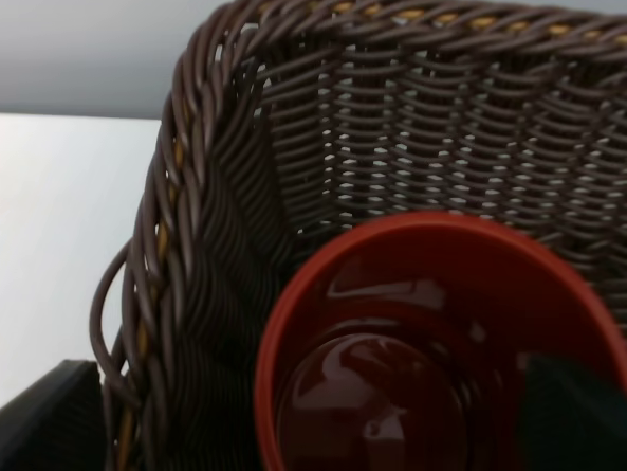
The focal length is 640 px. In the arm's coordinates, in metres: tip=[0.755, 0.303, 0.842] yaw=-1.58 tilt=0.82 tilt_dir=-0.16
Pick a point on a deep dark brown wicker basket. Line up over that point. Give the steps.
Deep dark brown wicker basket: at (327, 110)
Going straight down, the gripper lands at: (260, 428)
Error right in the image ≈ 0.015 m
Error up in the image ≈ 0.091 m
Image right, in the arm's axes = (cos(yaw), sin(yaw)) = (cos(-1.58), sin(-1.58)) = (-0.009, -1.000)
Image up, in the arm's axes = (-sin(yaw), cos(yaw)) = (1.000, -0.009)
Move = error right × image right + error up × image up = 0.015 × (-0.009, -1.000) + 0.091 × (1.000, -0.009) = (0.091, -0.016) m
New position = tip + move = (0.755, 0.303) + (0.091, -0.016) = (0.846, 0.287) m
Distance to move = √(0.091² + (-0.016)²) = 0.092 m
Lined up already (within 0.02 m)? 0.092 ≥ 0.02, so no
